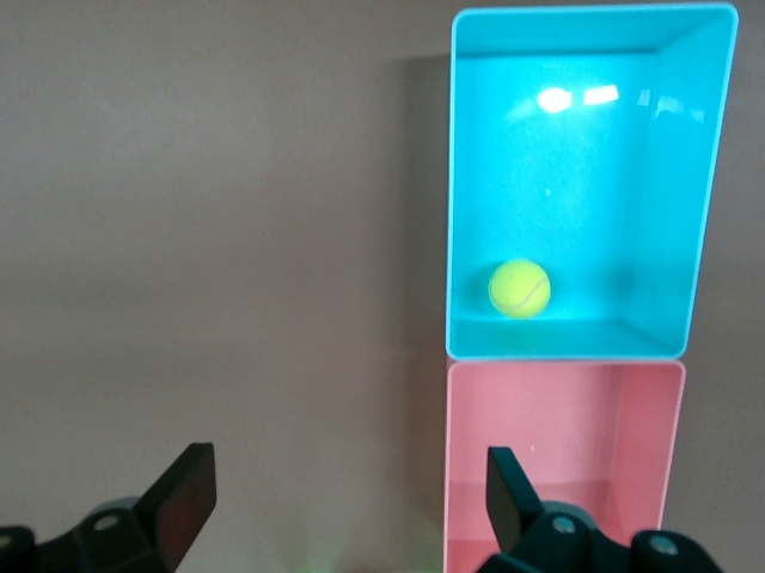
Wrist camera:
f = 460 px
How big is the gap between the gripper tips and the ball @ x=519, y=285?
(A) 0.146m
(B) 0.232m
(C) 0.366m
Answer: (C)
